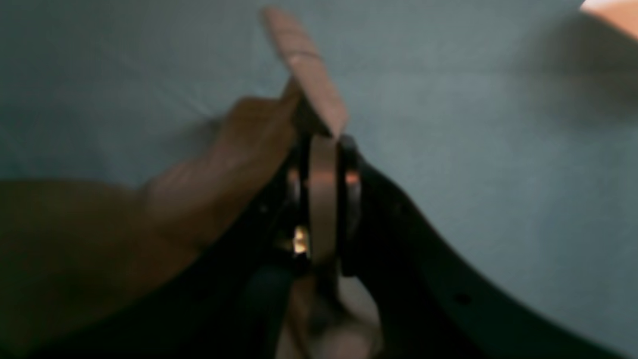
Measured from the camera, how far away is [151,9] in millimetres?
262

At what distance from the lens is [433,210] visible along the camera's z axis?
214 millimetres

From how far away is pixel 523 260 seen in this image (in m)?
0.202

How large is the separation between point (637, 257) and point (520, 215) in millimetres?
69

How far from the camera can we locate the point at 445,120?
211 mm

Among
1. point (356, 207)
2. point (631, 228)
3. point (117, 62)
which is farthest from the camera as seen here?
point (117, 62)

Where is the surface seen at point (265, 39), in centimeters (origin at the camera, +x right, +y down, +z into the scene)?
(-3.8, -10.2, 24.0)

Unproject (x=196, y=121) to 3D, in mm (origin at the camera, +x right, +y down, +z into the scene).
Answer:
(-94, -45, 257)

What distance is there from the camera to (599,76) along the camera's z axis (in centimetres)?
18.8

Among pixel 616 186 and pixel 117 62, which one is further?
pixel 117 62

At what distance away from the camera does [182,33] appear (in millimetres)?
256

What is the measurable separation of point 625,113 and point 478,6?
0.109 meters

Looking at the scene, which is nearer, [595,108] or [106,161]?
[595,108]

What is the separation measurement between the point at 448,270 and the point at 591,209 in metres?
0.192

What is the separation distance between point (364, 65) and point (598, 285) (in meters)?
0.203

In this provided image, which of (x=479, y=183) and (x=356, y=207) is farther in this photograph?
(x=479, y=183)

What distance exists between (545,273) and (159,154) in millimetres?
289

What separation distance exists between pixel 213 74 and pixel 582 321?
30.2 cm

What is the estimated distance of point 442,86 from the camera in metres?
0.210

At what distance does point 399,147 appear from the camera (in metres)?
0.218

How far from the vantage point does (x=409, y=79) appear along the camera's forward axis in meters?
0.215

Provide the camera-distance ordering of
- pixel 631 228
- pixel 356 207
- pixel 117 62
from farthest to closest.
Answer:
pixel 117 62 → pixel 631 228 → pixel 356 207

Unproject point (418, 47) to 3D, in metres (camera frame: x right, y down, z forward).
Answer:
(0.066, -0.087, 0.213)
